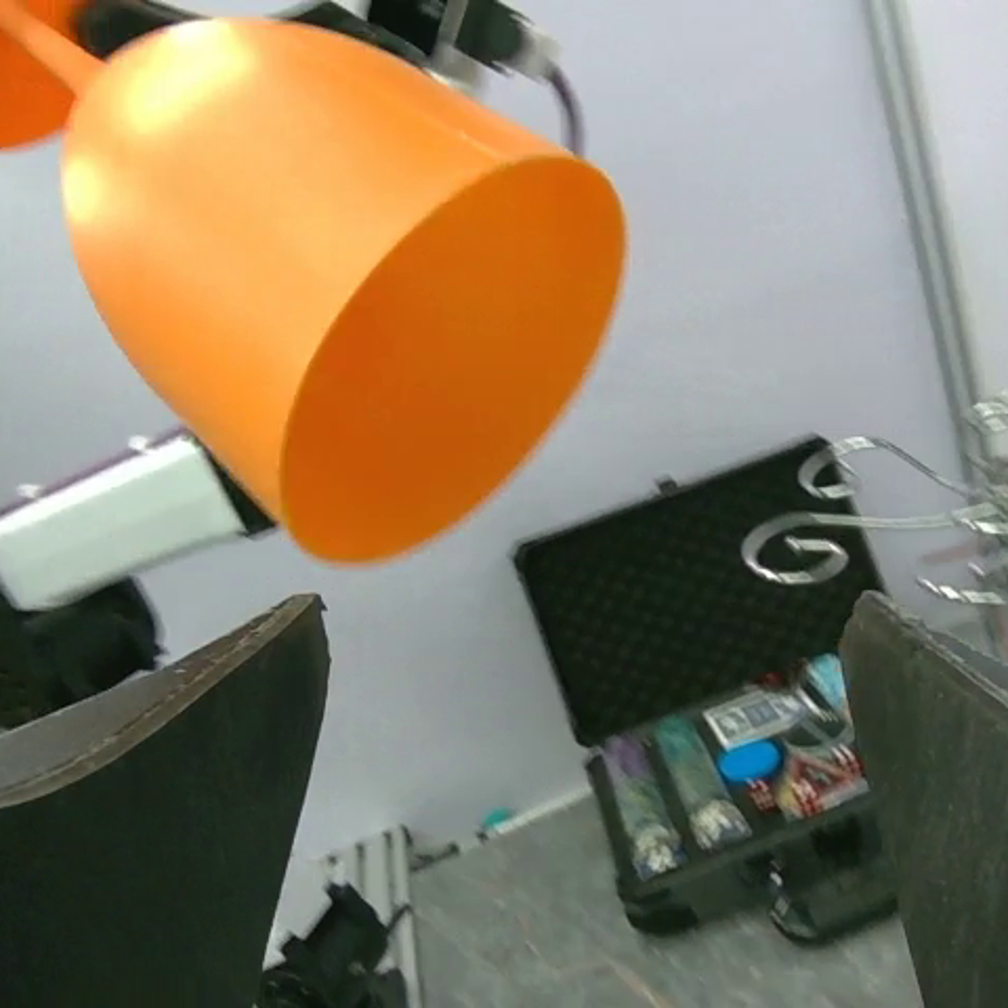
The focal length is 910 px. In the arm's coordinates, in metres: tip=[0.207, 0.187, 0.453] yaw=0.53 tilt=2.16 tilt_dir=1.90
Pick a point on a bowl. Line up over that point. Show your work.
Bowl: pixel (339, 274)
Going straight down, the gripper lands at: (584, 609)
Offset right in the image ≈ -0.019 m
Offset up in the image ≈ -0.003 m
Image right, in the arm's axes = (cos(yaw), sin(yaw)) = (cos(0.53), sin(0.53)) = (0.863, 0.506)
Image up, in the arm's axes = (-sin(yaw), cos(yaw)) = (-0.506, 0.863)
Move = offset right × image right + offset up × image up = -0.019 × (0.863, 0.506) + (-0.003) × (-0.506, 0.863) = (-0.015, -0.012) m
Goal = tip + move = (0.207, 0.187) + (-0.015, -0.012) = (0.192, 0.175) m
Length of the move = √((-0.015)² + (-0.012)²) = 0.019 m
Lined up to begin with (within 0.02 m)? 0.019 < 0.02, so yes
